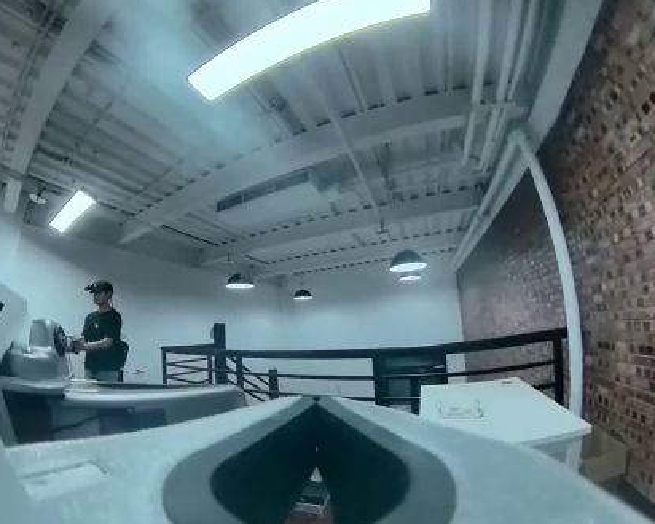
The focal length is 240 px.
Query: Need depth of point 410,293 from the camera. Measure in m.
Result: 6.36 meters
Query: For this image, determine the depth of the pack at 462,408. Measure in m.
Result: 0.90 meters
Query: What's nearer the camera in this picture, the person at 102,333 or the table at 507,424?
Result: the table
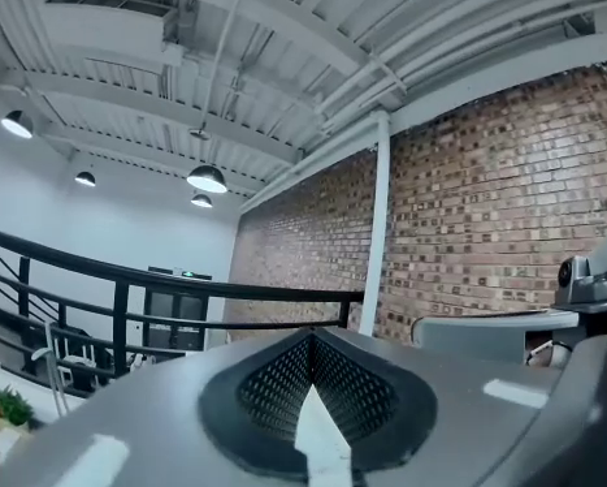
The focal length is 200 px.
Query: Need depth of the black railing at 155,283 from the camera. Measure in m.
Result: 0.85 meters
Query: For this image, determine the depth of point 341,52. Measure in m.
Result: 1.10 meters
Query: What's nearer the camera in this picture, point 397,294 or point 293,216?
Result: point 397,294
